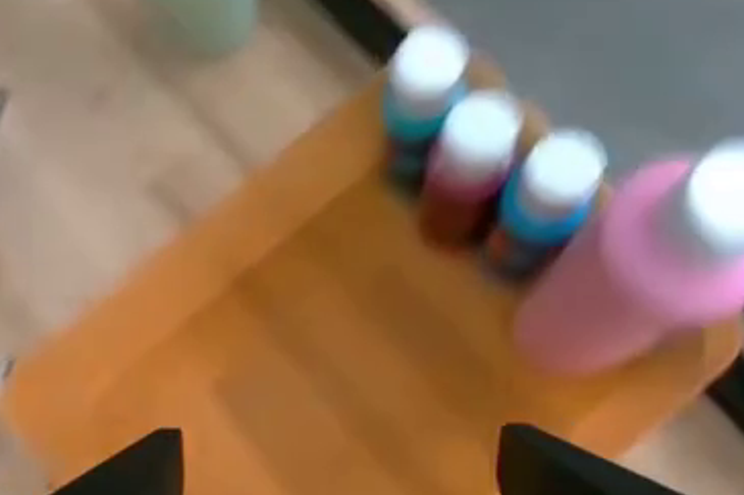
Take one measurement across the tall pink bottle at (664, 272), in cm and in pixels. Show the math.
True span ≈ 4.7 cm
Edge pixels: (624, 181), (688, 326)
Span in the image = √((688 - 624)² + (326 - 181)²) = 158 px
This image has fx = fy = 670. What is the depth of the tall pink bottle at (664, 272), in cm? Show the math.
Depth = focal length · true span / span in the image = 670 · 4.7 / 158 = 19.9 cm
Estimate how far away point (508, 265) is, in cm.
30.9
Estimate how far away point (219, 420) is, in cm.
33.5
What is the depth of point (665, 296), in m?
0.188
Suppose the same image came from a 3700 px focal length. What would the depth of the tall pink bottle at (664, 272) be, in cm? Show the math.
Depth = focal length · true span / span in the image = 3700 · 4.7 / 158 = 110.1 cm
